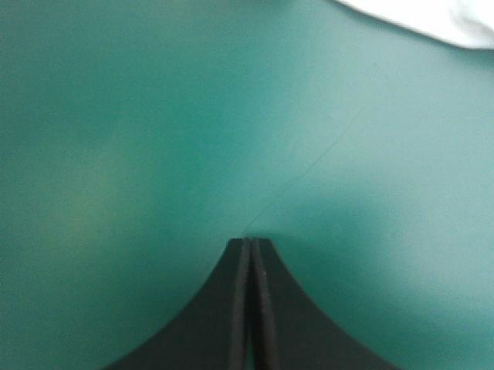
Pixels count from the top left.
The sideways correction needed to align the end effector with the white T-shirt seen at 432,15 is 0.053 meters to the right.
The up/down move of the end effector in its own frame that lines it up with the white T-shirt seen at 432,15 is 0.075 meters up.
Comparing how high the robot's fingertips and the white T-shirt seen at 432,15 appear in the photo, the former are lower.
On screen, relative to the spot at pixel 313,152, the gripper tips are lower.
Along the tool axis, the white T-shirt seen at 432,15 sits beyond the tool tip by 0.018 meters.
